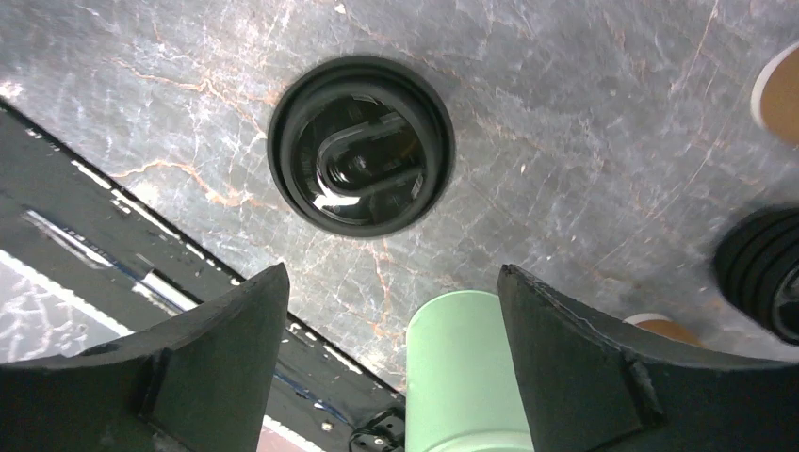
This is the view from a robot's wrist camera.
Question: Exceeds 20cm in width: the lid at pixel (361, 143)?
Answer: No

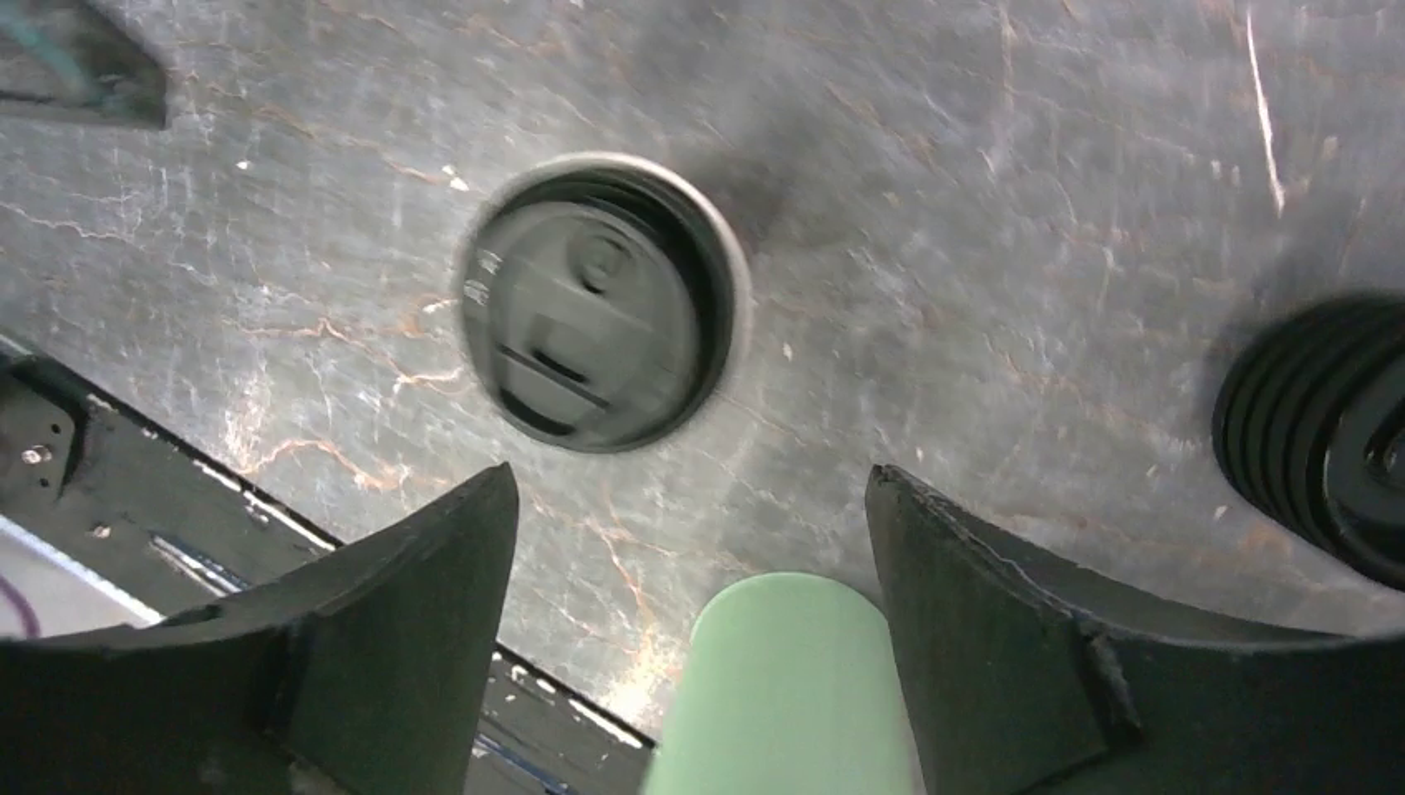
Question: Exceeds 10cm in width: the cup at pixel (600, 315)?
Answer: No

